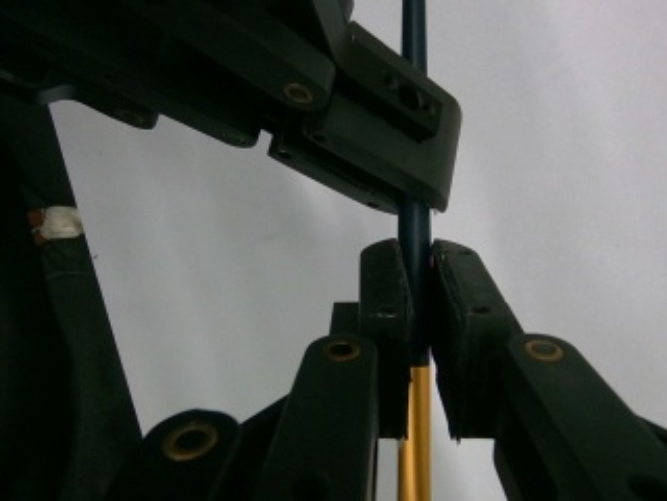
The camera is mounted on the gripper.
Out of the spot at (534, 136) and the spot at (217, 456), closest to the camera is the spot at (217, 456).
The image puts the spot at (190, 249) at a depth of 18.9 cm.
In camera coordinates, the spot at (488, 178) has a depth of 17.6 cm.
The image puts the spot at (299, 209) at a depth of 18.4 cm.
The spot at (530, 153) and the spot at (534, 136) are 0.7 cm apart.
